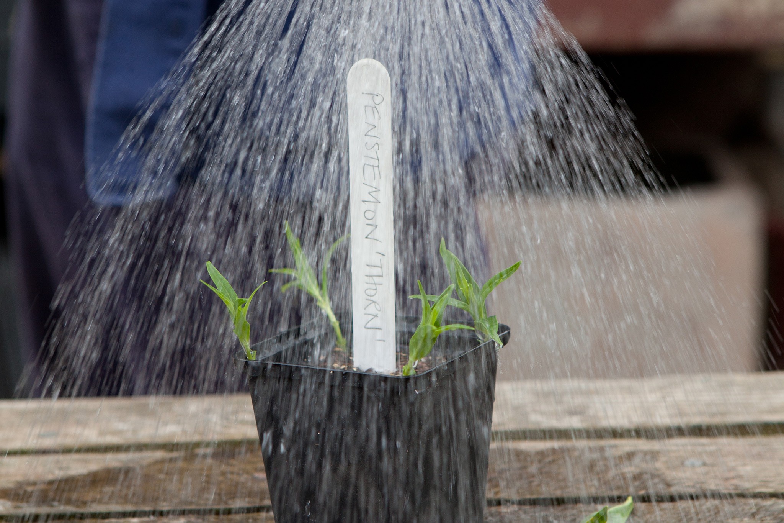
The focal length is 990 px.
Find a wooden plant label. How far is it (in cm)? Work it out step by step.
Position in the image: (372, 216)
Edge pixels: (368, 59), (374, 369)
Size in pixels = √((374 - 368)² + (369 - 59)²) = 310 px
Real size ≈ 12.4 cm
Distance from the camera = focal length × real size / size in pixels = 990 × 12.4 / 310 = 39.6 cm
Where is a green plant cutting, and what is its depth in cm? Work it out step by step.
Position in the image: (311, 279)
Edge pixels: (285, 223), (343, 348)
Size in pixels = √((343 - 285)² + (348 - 223)²) = 138 px
Real size ≈ 6.3 cm
Distance from the camera = focal length × real size / size in pixels = 990 × 6.3 / 138 = 45.2 cm
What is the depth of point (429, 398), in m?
0.39
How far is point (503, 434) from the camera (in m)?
0.55
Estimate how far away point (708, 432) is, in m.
0.55
